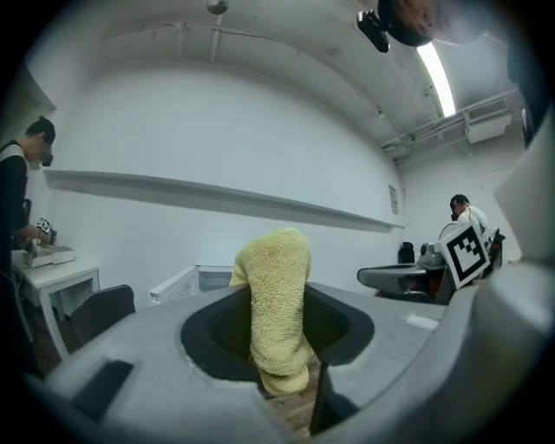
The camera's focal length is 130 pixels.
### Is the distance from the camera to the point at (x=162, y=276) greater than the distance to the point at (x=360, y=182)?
Nope

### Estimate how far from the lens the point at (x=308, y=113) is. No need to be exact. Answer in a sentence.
The range from the camera to the point at (x=308, y=113) is 4ft.

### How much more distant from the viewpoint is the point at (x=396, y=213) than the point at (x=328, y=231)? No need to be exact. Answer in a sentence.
The distance from the camera to the point at (x=396, y=213) minus the distance to the point at (x=328, y=231) comes out to 2ft.

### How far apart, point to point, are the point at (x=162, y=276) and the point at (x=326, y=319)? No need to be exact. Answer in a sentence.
The estimated distance from the point at (x=326, y=319) to the point at (x=162, y=276) is 4ft.

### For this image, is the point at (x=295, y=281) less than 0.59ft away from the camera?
Yep

